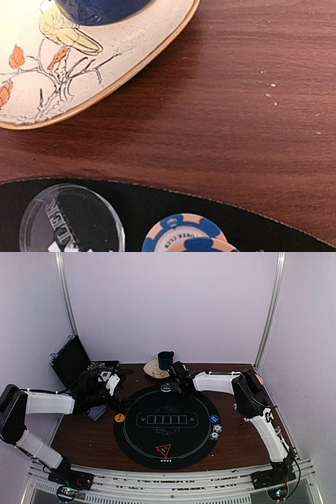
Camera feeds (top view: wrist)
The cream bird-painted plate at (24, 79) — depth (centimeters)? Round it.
Maybe 17 centimeters.
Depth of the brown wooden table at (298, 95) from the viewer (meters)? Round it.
Somewhere near 0.15 meters.
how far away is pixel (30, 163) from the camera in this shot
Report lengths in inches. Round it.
6 inches, roughly.
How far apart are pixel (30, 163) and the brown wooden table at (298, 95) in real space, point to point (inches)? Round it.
Roughly 7 inches.
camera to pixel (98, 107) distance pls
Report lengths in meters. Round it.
Its depth is about 0.16 meters.
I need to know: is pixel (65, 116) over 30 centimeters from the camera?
No.
